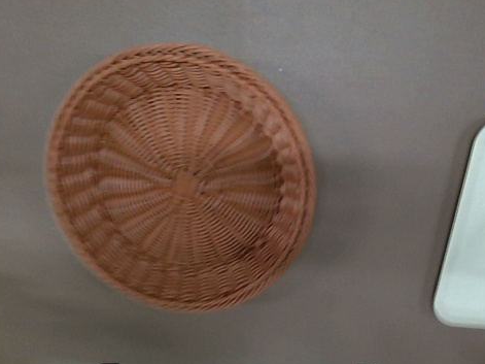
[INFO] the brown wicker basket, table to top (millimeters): 60
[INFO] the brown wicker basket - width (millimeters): 288
